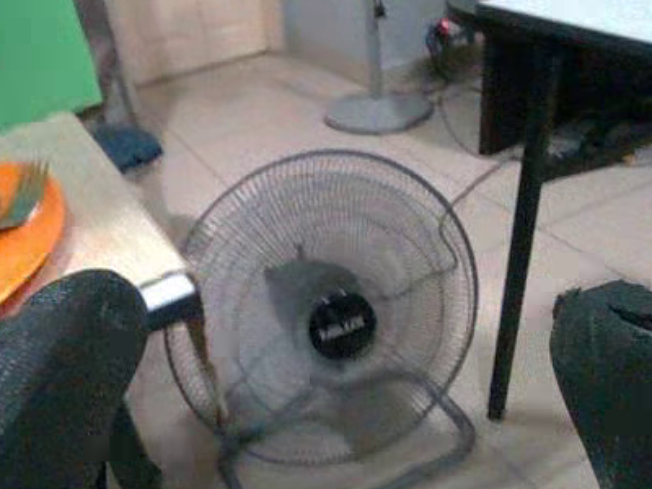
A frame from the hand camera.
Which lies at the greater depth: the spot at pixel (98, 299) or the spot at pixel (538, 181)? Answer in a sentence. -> Between the spot at pixel (98, 299) and the spot at pixel (538, 181), the more distant from the lens is the spot at pixel (538, 181).
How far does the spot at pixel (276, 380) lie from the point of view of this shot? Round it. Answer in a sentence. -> The range from the camera to the spot at pixel (276, 380) is 36 in.
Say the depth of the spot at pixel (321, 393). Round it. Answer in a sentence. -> The z-distance from the camera to the spot at pixel (321, 393) is 38 in.
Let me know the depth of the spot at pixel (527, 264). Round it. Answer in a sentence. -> The spot at pixel (527, 264) has a depth from the camera of 35 in.
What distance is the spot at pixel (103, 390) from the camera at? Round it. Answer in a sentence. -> Seen from the camera, the spot at pixel (103, 390) lies at a depth of 3 in.
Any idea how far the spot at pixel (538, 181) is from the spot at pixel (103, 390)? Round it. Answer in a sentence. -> Taking depth into account, the spot at pixel (538, 181) and the spot at pixel (103, 390) are 32 in apart.
